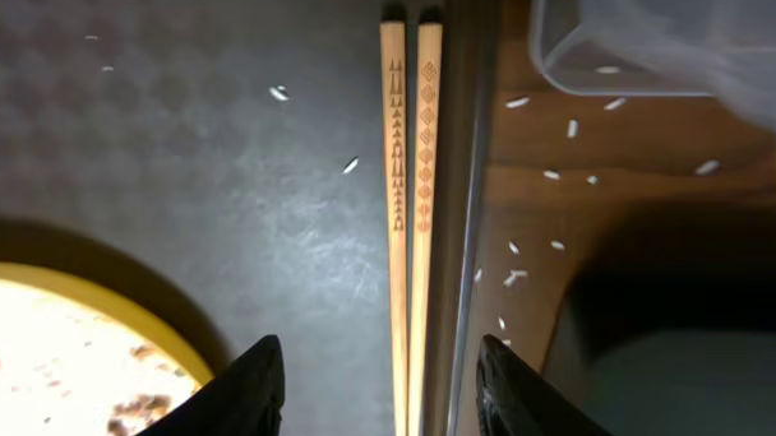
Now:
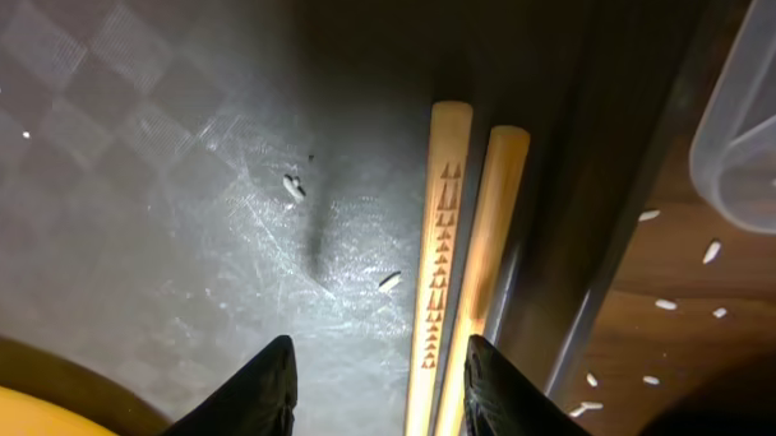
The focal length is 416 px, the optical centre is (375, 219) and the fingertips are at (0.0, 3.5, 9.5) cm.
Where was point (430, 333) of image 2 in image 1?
[397, 197]
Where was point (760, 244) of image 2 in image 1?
[606, 119]
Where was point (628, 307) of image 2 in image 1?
[523, 181]
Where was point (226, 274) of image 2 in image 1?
[238, 165]
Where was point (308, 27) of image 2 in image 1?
out of view
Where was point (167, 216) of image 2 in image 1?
[198, 123]
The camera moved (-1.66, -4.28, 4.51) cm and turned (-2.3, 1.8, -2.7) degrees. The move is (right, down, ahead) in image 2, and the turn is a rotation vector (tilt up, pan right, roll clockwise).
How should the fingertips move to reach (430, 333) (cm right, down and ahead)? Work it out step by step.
Same point in image 1: (397, 197)
Lens distortion: small
Corrected for the turn = (397, 197) rotated by (2.3, -1.8, 2.7) degrees = (385, 181)
Parallax in y = 181 - 333 = -152 px
Pixels from centre = 181 - 219 = -38 px
Depth = (focal length * move down - pixels from centre * move ahead) / parallax = (416 * (-4.28) - (-38) * 4.51) / (-152) = (-1780.48 - (-171.38)) / (-152) = -1609.1 / (-152) = 10.6 cm
Right of the camera = (x - centre x) * depth / focal length = (430 - 375) * 10.6 / 416 = 1.4 cm
Down from the camera = (y - centre y) * depth / focal length = (333 - 219) * 10.6 / 416 = 2.9 cm
Offset = (right, down, depth) - fingertips = (1.4, 2.9, 10.6) - (0.0, 3.5, 9.5) = (1.4, -0.6, 1.1) cm
If I closed now, would that point be between the fingertips? maybe
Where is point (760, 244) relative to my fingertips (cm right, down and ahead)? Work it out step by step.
Same point in image 1: (606, 119)
Lens distortion: small
Corrected for the turn = (606, 119) rotated by (2.3, -1.8, 2.7) degrees = (596, 114)
Parallax in x = 596 - 760 = -164 px
Pixels from centre = 596 - 375 = 221 px
Depth = (focal length * move right - pixels from centre * move ahead) / parallax = (416 * (-1.66) - 221 * 4.51) / (-164) = (-690.56 - 996.71) / (-164) = -1687.27 / (-164) = 10.3 cm
Right of the camera ≈ 9.7 cm
Down from the camera ≈ 0.6 cm
Offset = (right, down, depth) - fingertips = (9.7, 0.6, 10.3) - (0.0, 3.5, 9.5) = (9.7, -2.9, 0.8) cm
If I closed now, would that point be between the fingertips? no
